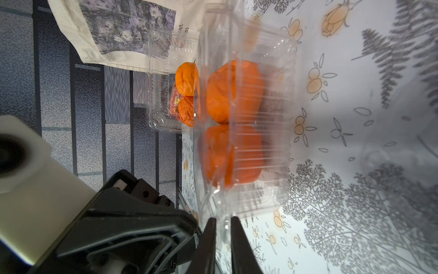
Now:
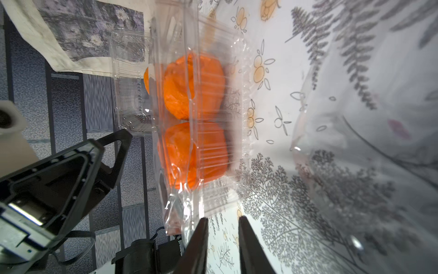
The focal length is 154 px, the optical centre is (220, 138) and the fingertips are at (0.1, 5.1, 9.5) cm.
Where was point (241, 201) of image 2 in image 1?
[280, 202]
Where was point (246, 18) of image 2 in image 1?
[302, 30]
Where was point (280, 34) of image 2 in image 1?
[345, 51]
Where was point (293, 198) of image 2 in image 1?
[348, 204]
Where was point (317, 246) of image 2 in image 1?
[375, 249]
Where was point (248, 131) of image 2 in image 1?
[295, 137]
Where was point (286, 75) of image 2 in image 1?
[350, 90]
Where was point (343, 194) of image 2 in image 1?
[410, 205]
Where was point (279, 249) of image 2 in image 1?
[326, 249]
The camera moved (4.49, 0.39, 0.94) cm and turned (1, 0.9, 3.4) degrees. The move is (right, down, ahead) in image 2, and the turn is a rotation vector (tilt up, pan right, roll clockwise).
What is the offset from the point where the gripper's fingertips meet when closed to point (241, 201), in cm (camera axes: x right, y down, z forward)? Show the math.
Match in image 1: (280, 202)
Lens distortion: small
Corrected for the turn = (280, 202) rotated by (-1, -0.9, -3.4) degrees = (281, 201)
Disparity in x = 281 − 241 = 40 px
Pixels from centre = 281 − 220 = 61 px
Depth = (focal length × move right − pixels from centre × move ahead) / disparity = (154 × 4.49 − 61 × 0.94) / 40 = (691.46 − 57.34) / 40 = 634.12 / 40 = 15.9 cm
Right of the camera ≈ 2.2 cm
Down from the camera ≈ 6.1 cm
From the fingertips = (right, down, depth) − fingertips = (2.2, 6.1, 15.9) − (0.1, 5.1, 9.5) = (2.1, 1.0, 6.4) cm
If I closed now, would that point be between the fingertips? no
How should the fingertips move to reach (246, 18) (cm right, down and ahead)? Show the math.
Match in image 1: (302, 30)
Lens distortion: small
Corrected for the turn = (302, 30) rotated by (-1, -0.9, -3.4) degrees = (292, 30)
Disparity in x = 292 − 246 = 46 px
Pixels from centre = 292 − 220 = 72 px
Depth = (focal length × move right − pixels from centre × move ahead) / disparity = (154 × 4.49 − 72 × 0.94) / 46 = (691.46 − 67.68) / 46 = 623.78 / 46 = 13.6 cm
Right of the camera ≈ 2.3 cm
Down from the camera ≈ -9.9 cm
From the fingertips = (right, down, depth) − fingertips = (2.3, -9.9, 13.6) − (0.1, 5.1, 9.5) = (2.2, -15.0, 4.1) cm
If I closed now, would that point be between the fingertips? no
